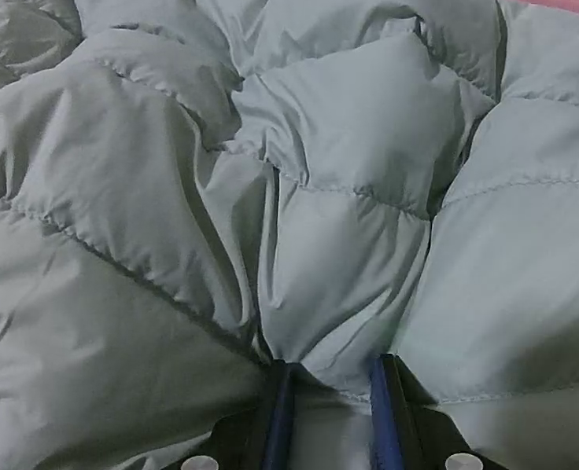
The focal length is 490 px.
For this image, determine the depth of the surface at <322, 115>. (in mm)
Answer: Maybe 138 millimetres.
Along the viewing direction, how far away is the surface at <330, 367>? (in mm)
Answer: It's 115 millimetres away.
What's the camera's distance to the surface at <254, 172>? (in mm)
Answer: It's 136 millimetres away.
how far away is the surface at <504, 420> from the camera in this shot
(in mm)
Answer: I'd estimate 96 millimetres.
